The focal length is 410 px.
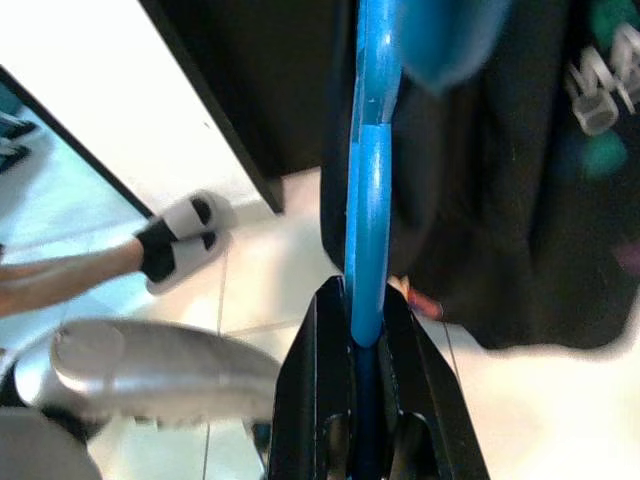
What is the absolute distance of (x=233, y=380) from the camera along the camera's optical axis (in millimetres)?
405

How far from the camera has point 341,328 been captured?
2.99 inches

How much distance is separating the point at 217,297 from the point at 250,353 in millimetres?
653

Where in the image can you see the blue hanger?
(367, 200)

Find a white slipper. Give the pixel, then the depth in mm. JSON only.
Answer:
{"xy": [180, 235], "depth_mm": 1105}

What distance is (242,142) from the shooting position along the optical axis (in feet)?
3.133

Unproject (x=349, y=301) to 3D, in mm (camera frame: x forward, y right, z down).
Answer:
(80, 6, 13)

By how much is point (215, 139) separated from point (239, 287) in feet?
1.252

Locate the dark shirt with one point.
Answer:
(519, 180)

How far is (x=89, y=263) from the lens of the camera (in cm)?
99.3

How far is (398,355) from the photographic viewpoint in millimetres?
74

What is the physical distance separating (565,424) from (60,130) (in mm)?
1163

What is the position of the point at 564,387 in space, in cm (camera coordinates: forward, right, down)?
(71.0, 43.3, 27.2)

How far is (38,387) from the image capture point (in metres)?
0.303

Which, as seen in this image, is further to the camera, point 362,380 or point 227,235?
point 227,235

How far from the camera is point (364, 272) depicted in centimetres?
7.5

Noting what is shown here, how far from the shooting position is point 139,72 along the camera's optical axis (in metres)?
0.808

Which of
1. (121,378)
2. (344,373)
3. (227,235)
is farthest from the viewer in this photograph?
(227,235)

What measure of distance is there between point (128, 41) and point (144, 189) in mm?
411

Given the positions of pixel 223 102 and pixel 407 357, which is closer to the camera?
pixel 407 357
